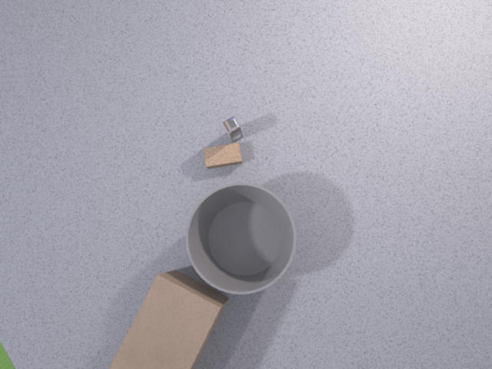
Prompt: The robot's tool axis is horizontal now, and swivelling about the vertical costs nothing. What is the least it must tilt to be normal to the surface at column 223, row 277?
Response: 13°

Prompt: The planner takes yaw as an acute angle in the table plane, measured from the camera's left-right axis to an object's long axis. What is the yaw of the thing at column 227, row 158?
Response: 9°

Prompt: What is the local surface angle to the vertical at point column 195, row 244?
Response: 10°

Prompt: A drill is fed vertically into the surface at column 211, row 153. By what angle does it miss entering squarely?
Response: 0°

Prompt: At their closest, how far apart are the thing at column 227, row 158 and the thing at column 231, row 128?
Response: 0.006 m

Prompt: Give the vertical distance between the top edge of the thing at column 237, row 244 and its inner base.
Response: 0.076 m

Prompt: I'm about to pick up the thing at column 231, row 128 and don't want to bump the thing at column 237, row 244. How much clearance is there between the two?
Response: 0.074 m

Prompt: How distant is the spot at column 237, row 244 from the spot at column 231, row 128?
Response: 0.165 m

